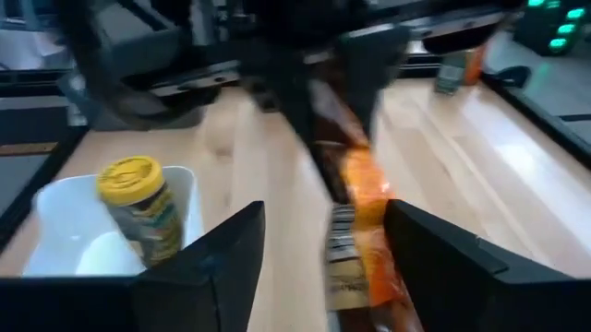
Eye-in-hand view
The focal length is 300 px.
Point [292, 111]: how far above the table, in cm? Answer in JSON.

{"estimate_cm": 20.9}

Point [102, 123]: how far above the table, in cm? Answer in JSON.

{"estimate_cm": 1.5}

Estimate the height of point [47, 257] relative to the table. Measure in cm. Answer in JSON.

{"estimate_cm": 4.1}

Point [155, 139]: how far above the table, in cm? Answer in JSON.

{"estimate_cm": 0.0}

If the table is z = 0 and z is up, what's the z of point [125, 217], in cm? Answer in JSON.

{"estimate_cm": 8.2}

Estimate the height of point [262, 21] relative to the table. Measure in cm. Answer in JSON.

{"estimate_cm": 23.9}

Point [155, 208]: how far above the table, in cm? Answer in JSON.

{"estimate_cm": 8.6}

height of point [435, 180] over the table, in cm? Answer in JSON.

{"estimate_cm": 0.0}

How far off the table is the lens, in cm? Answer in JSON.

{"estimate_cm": 28.0}

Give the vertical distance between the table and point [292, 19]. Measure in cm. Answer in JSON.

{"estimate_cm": 24.0}

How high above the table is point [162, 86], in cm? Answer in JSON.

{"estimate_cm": 21.0}

